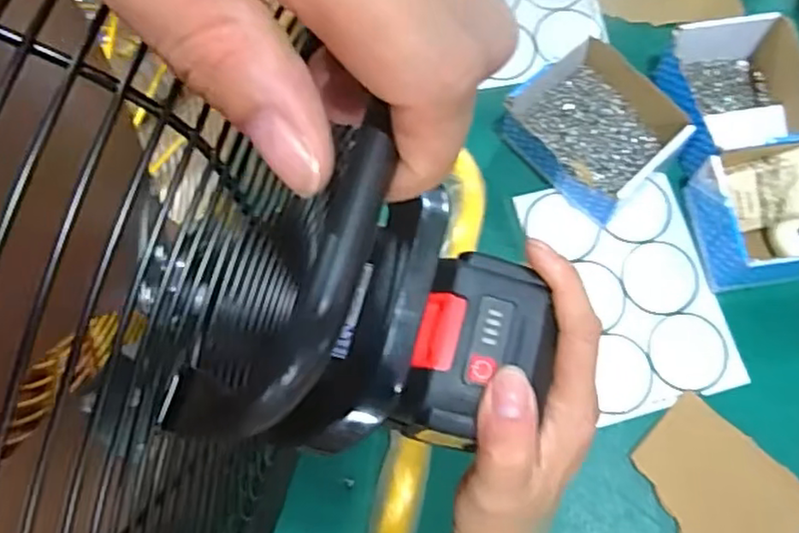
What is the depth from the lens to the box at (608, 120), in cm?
59.6
